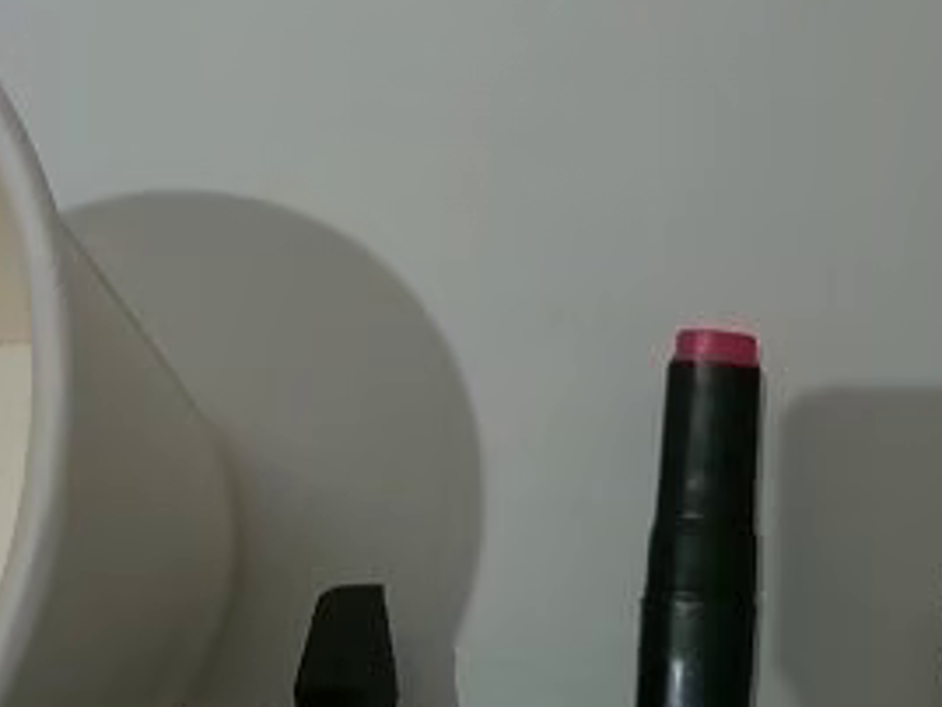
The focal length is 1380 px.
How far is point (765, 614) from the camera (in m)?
0.211
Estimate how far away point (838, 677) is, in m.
0.210
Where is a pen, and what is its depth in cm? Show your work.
Position in the image: (709, 428)
Edge pixels: (643, 610), (755, 617)
Apparent span = sqrt((755 - 643)**2 + (617 - 610)**2) = 112 px
Real span ~ 1.6 cm
Distance from the camera = focal length * real span / apparent span = 1380 * 1.6 / 112 = 19.7 cm
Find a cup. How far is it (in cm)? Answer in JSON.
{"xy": [117, 495], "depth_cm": 11.8}
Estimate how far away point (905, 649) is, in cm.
21.1
